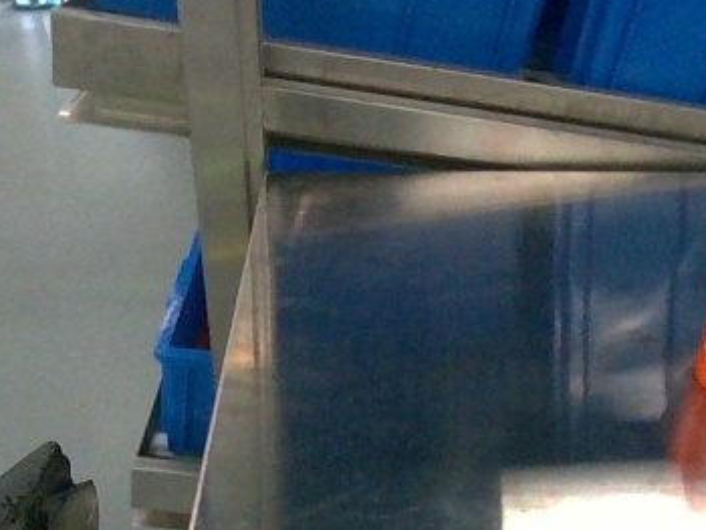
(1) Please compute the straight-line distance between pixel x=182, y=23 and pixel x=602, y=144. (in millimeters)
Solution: ~386 mm
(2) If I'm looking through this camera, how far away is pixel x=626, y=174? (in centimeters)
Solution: 74.2 cm from the camera.
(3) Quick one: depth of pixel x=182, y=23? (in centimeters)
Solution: 67.3 cm from the camera.
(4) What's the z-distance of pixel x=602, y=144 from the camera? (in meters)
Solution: The depth is 0.751 m.
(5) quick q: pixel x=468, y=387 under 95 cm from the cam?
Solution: yes
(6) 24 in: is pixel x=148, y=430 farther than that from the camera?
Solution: yes
